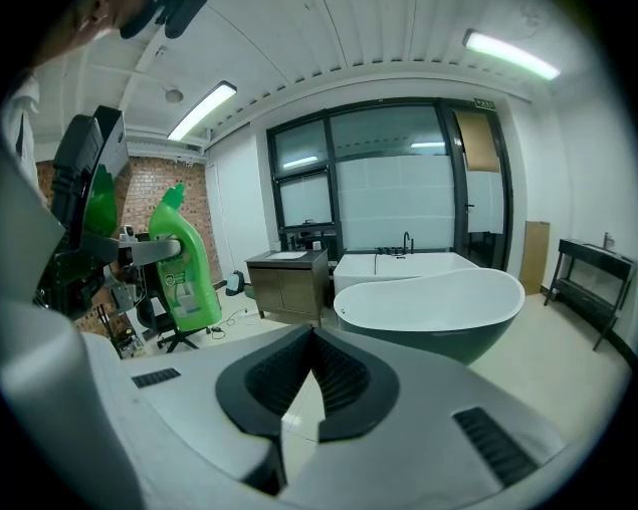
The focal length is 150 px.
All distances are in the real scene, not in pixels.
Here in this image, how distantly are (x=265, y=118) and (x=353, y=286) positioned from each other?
2.428 m

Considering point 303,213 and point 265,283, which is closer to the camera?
point 265,283

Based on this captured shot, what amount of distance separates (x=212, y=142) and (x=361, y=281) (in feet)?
9.874

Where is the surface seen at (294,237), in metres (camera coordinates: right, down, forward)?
(-0.360, -0.262, 2.229)

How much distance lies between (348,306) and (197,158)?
3175mm

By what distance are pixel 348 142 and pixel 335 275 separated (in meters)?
1.691

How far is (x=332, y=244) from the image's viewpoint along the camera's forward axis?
2100 mm

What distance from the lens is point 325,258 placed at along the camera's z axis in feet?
5.047

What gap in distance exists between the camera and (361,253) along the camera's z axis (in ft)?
6.408

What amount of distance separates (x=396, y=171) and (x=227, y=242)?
275.3 centimetres

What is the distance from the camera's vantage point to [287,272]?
1319 mm

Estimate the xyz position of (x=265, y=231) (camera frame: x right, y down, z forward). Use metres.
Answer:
(-0.735, -0.327, 2.009)

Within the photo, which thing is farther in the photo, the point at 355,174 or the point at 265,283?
the point at 355,174

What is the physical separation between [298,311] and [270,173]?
1934 millimetres

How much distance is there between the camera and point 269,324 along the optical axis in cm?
153.4

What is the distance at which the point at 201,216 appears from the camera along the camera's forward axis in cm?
222.7

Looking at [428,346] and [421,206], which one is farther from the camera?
[421,206]

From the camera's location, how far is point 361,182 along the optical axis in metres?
1.768

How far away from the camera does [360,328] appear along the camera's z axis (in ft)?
2.438

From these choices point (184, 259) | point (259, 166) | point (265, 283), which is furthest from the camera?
point (259, 166)

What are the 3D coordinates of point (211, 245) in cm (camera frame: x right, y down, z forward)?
(-198.8, -17.5, 244.9)

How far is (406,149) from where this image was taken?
4.862 ft

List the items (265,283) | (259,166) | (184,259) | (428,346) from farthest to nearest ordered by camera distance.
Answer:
(259,166)
(265,283)
(428,346)
(184,259)
